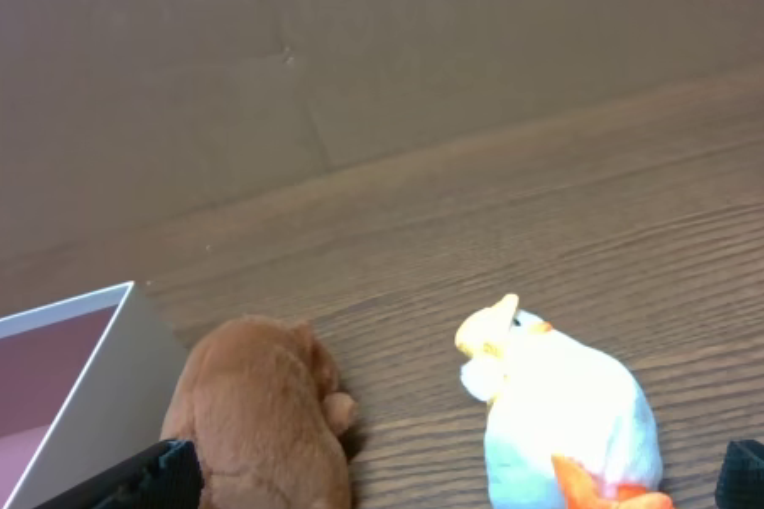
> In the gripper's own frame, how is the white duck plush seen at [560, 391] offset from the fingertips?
Right by 4.2 centimetres, down by 6.0 centimetres and forward by 10.3 centimetres.
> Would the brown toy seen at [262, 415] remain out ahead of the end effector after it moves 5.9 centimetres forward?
Yes.
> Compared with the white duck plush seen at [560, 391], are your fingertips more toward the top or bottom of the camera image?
Bottom.
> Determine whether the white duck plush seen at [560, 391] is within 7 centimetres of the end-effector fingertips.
No.
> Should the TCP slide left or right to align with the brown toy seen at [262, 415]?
left
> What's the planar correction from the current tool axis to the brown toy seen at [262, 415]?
Left by 8.6 centimetres and down by 9.0 centimetres.
